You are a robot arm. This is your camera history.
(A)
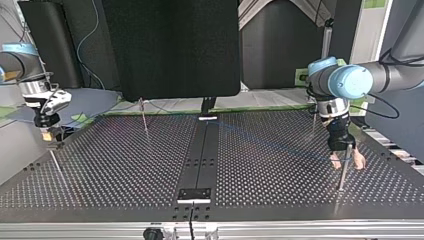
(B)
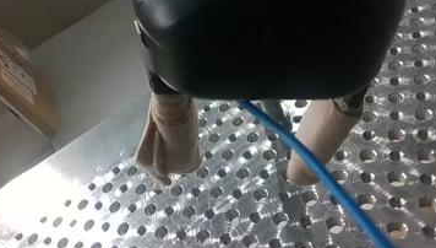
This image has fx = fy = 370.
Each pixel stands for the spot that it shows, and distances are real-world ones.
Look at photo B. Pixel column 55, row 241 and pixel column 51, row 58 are 196.8 cm apart.
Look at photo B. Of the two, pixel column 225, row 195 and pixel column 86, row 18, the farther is pixel column 86, row 18.
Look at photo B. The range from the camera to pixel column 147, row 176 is 25.5 cm.
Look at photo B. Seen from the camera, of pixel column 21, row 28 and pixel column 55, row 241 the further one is pixel column 21, row 28.
